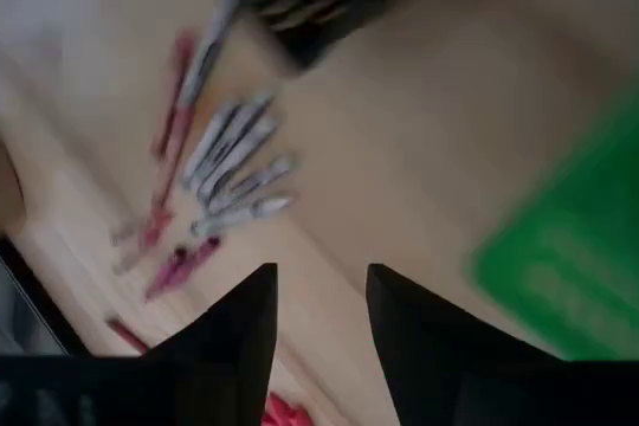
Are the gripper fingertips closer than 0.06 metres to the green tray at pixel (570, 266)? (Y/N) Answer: N
